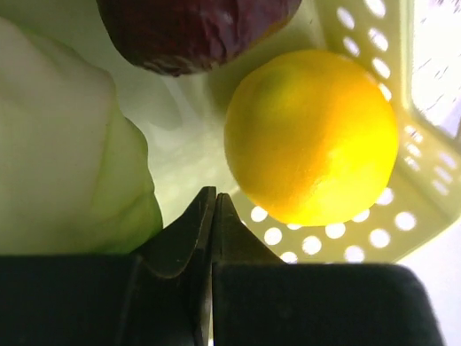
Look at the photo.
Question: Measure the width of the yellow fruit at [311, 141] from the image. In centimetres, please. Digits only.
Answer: 6.3

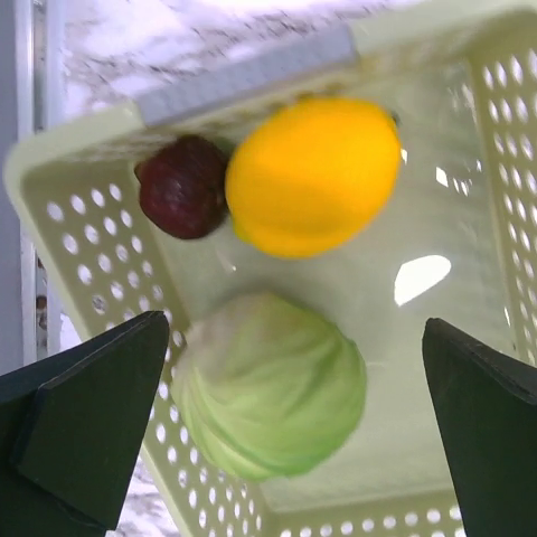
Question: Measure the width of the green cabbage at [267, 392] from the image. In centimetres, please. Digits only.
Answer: 9.0

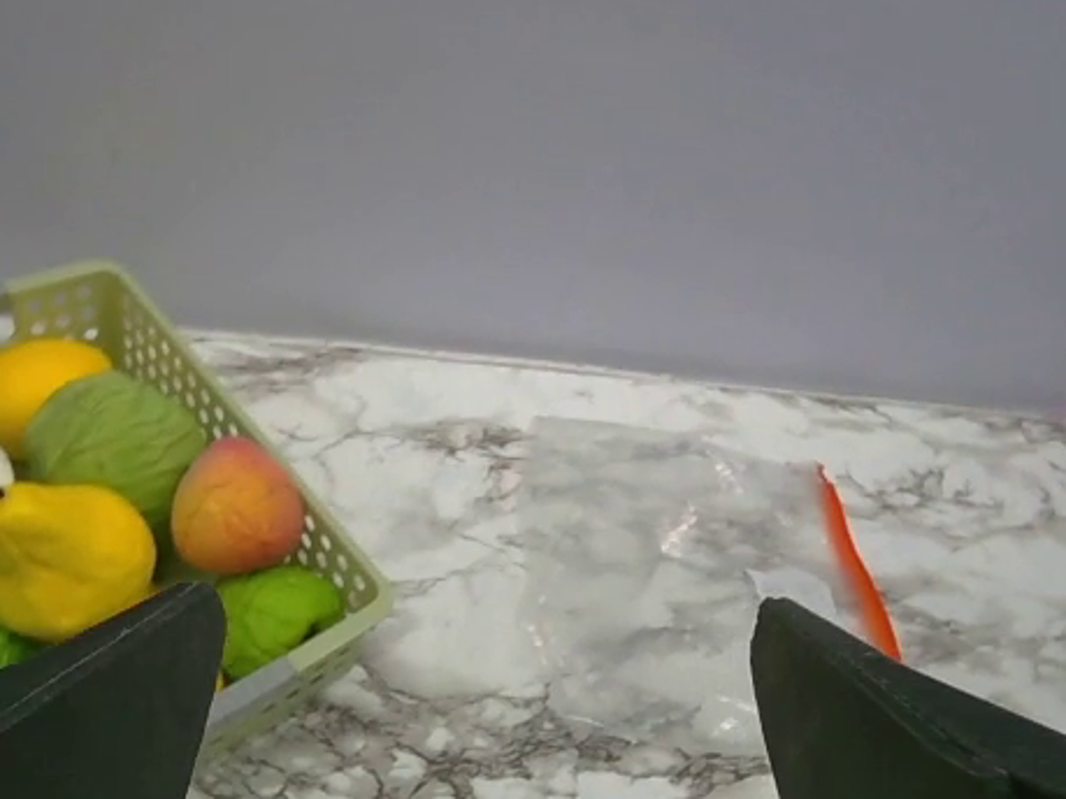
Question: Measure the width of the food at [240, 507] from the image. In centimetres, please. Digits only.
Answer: 6.2

